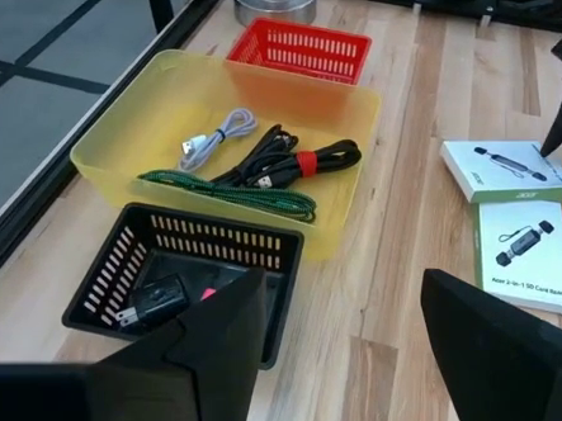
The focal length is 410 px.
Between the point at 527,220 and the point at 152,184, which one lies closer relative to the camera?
the point at 152,184

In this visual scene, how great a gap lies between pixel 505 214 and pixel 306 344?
230 millimetres

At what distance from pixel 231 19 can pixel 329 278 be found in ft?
1.489

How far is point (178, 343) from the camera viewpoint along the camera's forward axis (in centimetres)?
6.8

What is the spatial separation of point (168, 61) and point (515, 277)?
0.421 m

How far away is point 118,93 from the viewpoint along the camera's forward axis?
0.505 m

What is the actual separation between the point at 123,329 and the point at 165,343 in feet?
0.946

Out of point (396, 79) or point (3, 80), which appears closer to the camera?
point (396, 79)

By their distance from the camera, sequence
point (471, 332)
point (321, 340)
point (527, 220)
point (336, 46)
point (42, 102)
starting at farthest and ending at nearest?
point (42, 102), point (336, 46), point (527, 220), point (321, 340), point (471, 332)

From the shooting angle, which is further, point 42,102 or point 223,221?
point 42,102

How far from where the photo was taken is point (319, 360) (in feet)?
1.066

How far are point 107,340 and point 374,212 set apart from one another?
0.267 metres

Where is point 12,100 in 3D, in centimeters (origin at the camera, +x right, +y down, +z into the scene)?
(-118.3, -48.3, 189.1)

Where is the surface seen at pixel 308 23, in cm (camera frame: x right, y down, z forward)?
(4.3, -28.5, 62.7)

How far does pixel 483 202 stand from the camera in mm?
391

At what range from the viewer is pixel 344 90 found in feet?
1.422

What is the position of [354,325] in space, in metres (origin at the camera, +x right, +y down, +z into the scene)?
(0.062, 0.097, 0.342)

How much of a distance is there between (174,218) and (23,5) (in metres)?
2.707

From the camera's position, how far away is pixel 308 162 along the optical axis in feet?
1.358

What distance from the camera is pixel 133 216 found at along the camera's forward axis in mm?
354

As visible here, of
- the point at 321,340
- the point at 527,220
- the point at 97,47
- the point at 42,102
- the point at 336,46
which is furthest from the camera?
the point at 97,47

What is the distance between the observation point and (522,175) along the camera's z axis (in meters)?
0.399

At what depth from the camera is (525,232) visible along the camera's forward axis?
1.221 ft
